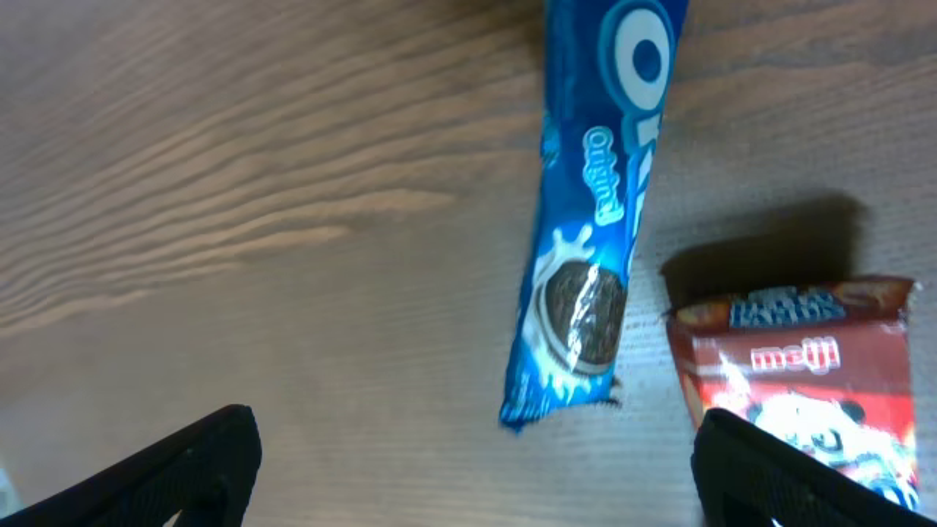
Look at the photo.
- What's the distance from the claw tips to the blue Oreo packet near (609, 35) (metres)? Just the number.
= 0.120
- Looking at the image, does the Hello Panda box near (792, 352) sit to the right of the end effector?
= Yep
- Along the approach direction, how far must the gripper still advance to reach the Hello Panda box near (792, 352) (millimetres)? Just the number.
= 49
